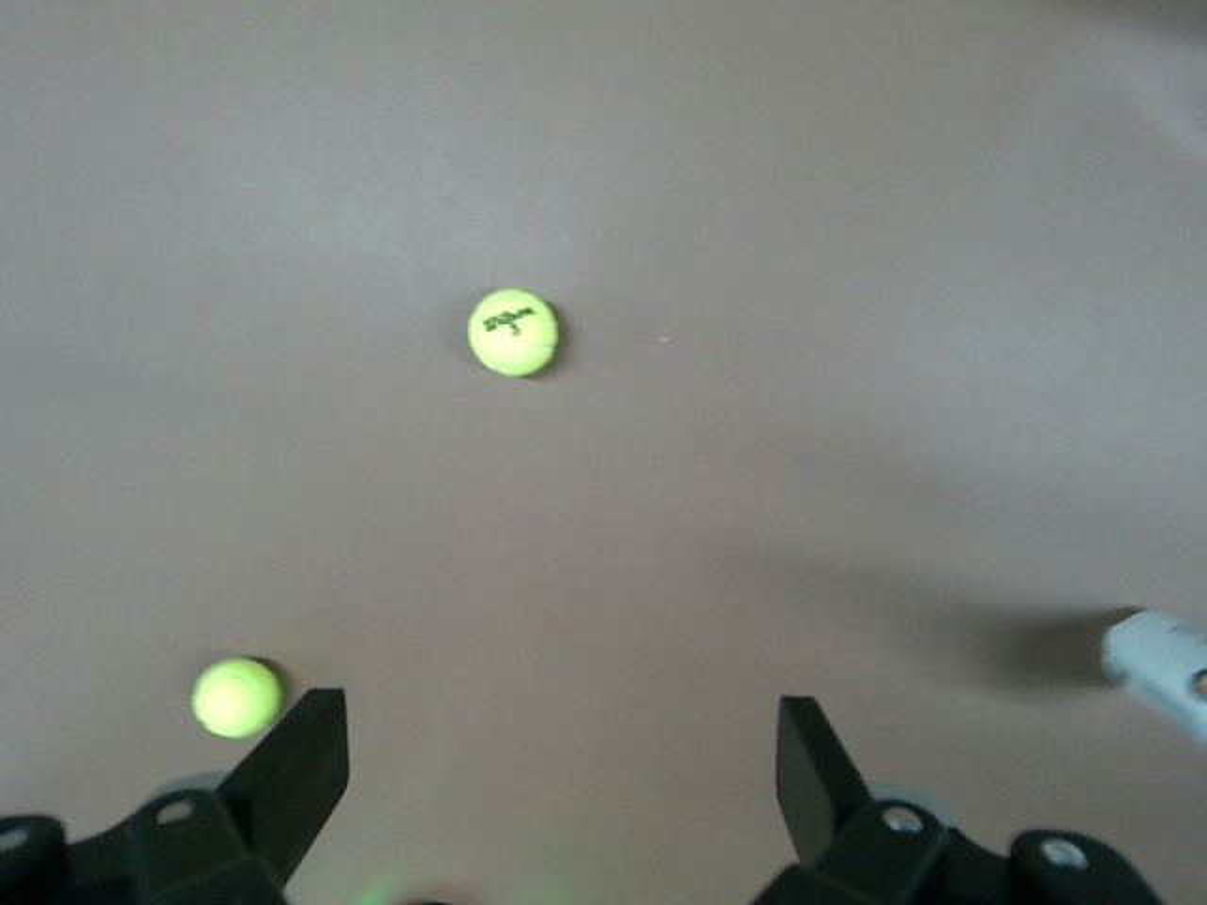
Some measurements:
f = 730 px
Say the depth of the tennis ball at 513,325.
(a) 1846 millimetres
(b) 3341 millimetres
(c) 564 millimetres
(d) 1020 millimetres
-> c
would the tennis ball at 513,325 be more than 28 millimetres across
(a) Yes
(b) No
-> a
